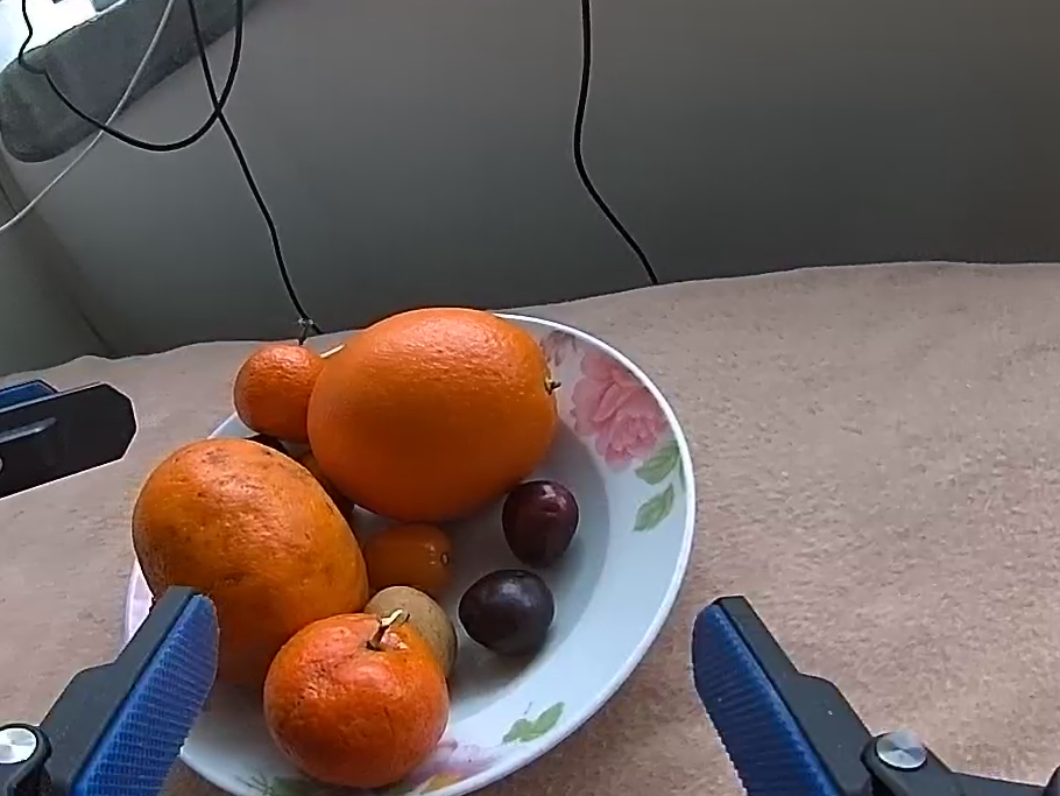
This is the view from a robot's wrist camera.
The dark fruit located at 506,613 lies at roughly 7.0 in from the camera.
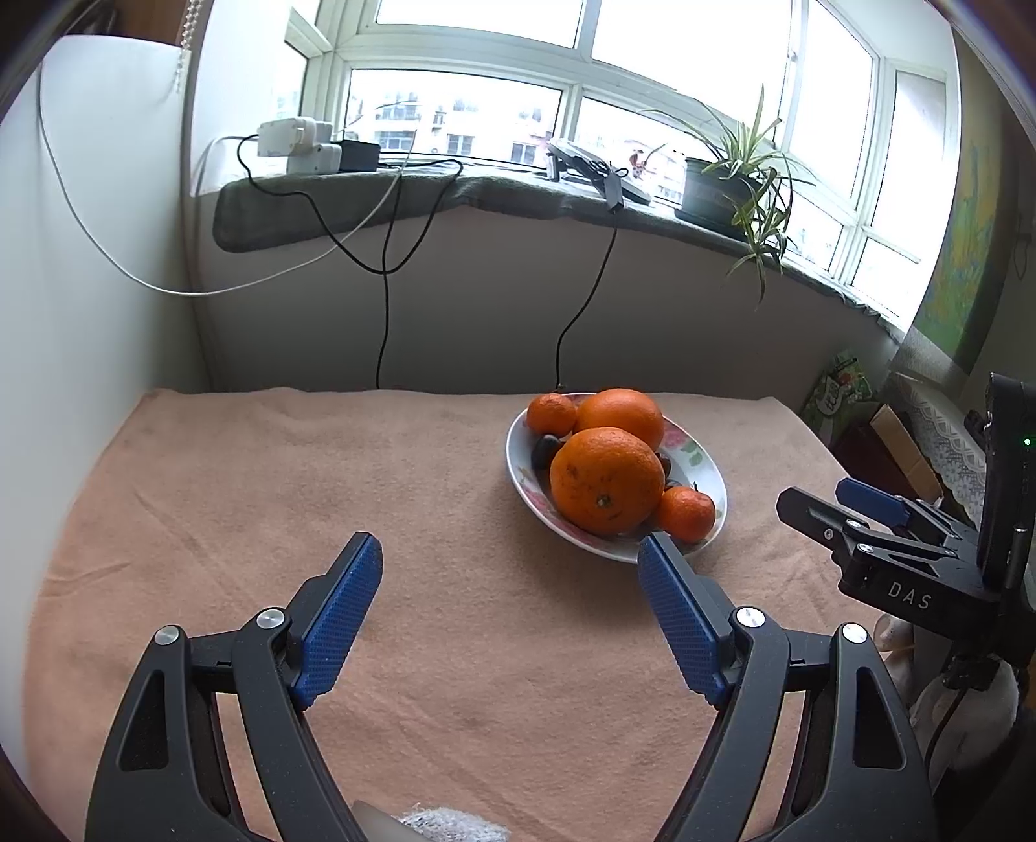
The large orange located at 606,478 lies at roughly 9.0 in from the camera.
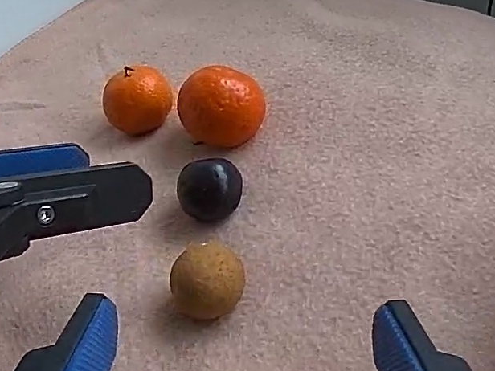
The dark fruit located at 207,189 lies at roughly 7.8 in from the camera.
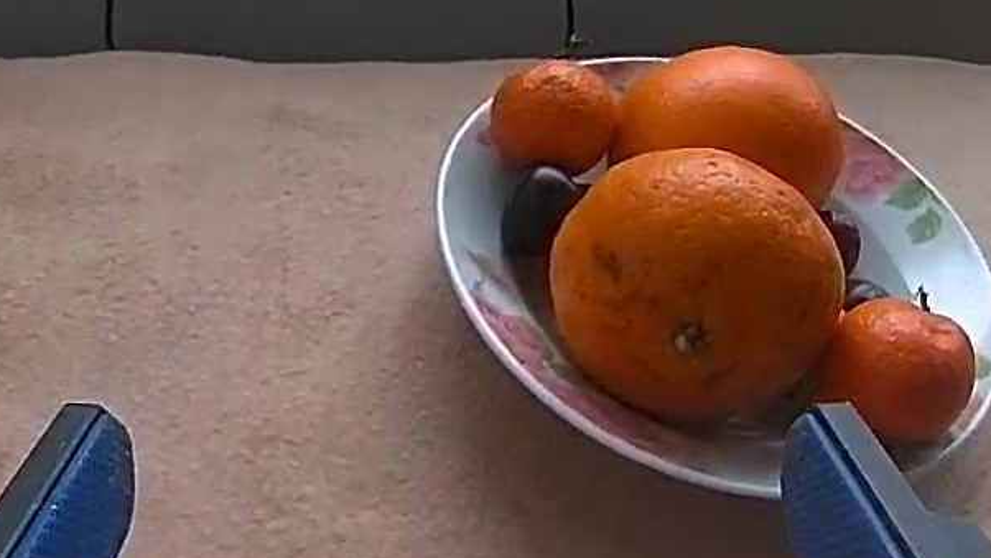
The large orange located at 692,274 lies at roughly 8.9 in from the camera.
